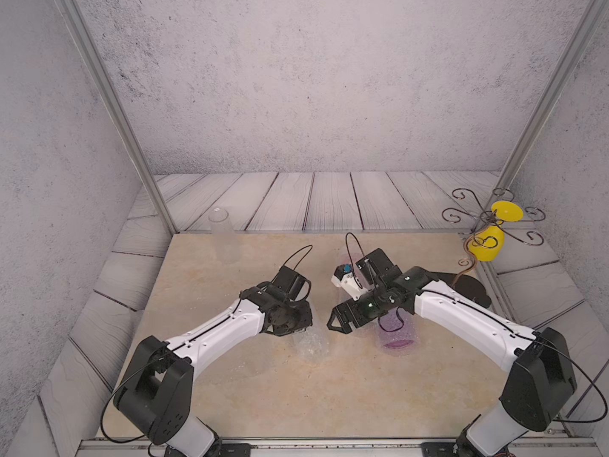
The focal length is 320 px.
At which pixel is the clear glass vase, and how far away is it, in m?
(222, 229), 1.024 m
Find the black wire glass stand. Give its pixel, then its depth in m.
(488, 226), 0.833 m
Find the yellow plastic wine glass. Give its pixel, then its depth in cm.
(485, 246), 74.7 cm
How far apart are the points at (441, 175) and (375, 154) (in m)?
0.247
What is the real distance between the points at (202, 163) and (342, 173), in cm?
46.4
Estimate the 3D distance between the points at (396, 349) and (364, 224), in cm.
52.0
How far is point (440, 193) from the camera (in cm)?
113.8
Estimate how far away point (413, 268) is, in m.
0.634
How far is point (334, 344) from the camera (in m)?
0.942
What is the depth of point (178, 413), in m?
0.457
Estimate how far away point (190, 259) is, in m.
1.172
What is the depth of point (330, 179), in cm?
110.6
